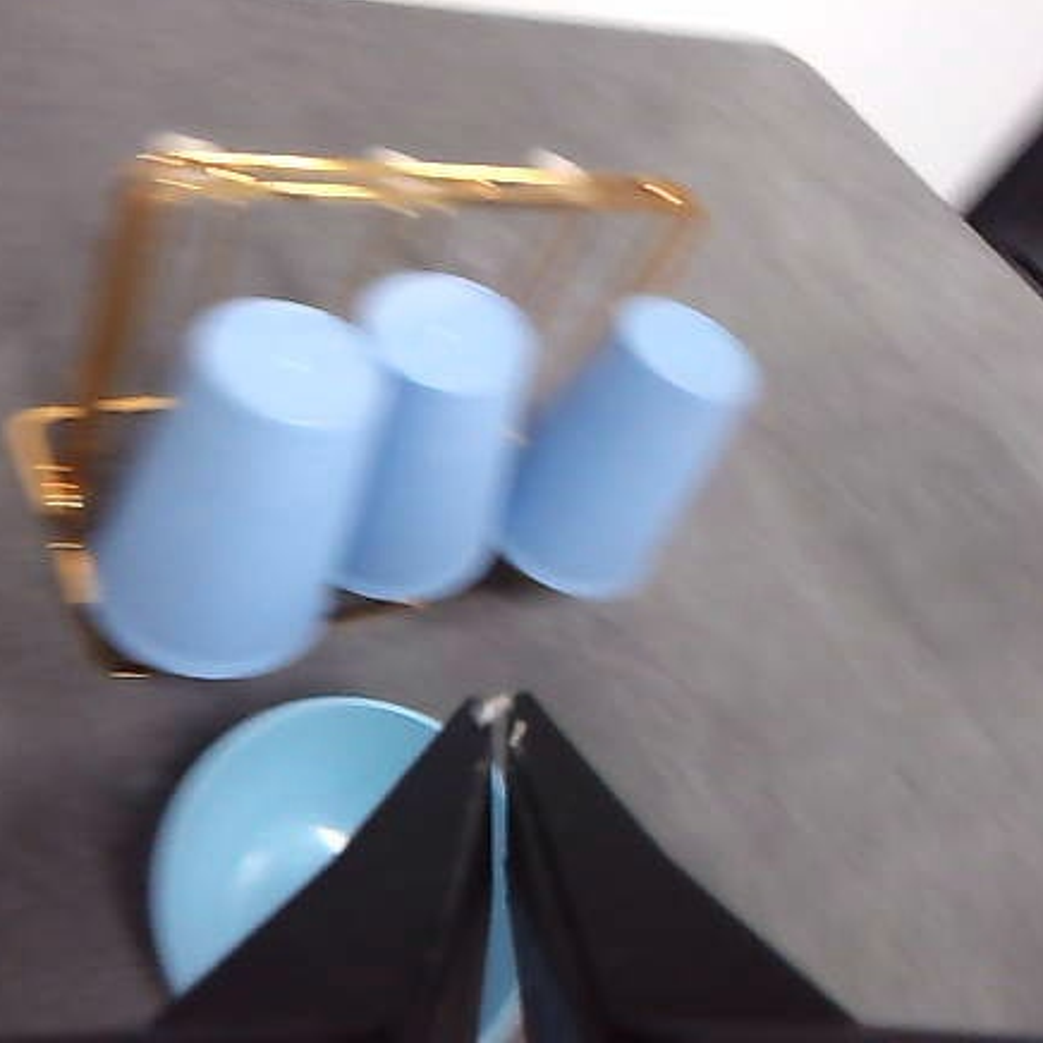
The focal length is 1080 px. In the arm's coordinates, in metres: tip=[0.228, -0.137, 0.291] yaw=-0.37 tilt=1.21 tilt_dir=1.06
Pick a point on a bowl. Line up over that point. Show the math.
Bowl: pixel (276, 797)
Going straight down, the gripper lands: below the picture
Offset right in the picture ≈ 0.007 m
Offset up in the picture ≈ 0.124 m
Picture right, in the arm's axes = (cos(yaw), sin(yaw)) = (cos(-0.37), sin(-0.37)) = (0.932, -0.362)
Picture up, in the arm's axes = (-sin(yaw), cos(yaw)) = (0.362, 0.932)
Move = offset right × picture right + offset up × picture up = 0.007 × (0.932, -0.362) + 0.124 × (0.362, 0.932) = (0.051, 0.113) m
Target = tip + move = (0.228, -0.137) + (0.051, 0.113) = (0.279, -0.024) m
Distance to move = √(0.051² + 0.113²) = 0.124 m
Already lined up (within 0.02 m)? 0.124 ≥ 0.02, so no
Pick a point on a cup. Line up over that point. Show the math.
Cup: pixel (228, 522)
Going straight down, the gripper lands: below the picture
Offset right in the picture ≈ -0.032 m
Offset up in the picture ≈ 0.158 m
Picture right, in the arm's axes = (cos(yaw), sin(yaw)) = (cos(-0.37), sin(-0.37)) = (0.932, -0.362)
Picture up, in the arm's axes = (-sin(yaw), cos(yaw)) = (0.362, 0.932)
Move = offset right × picture right + offset up × picture up = -0.032 × (0.932, -0.362) + 0.158 × (0.362, 0.932) = (0.027, 0.159) m
Target = tip + move = (0.228, -0.137) + (0.027, 0.159) = (0.255, 0.022) m
Distance to move = √(0.027² + 0.159²) = 0.161 m
Already lined up (within 0.02 m)? 0.161 ≥ 0.02, so no
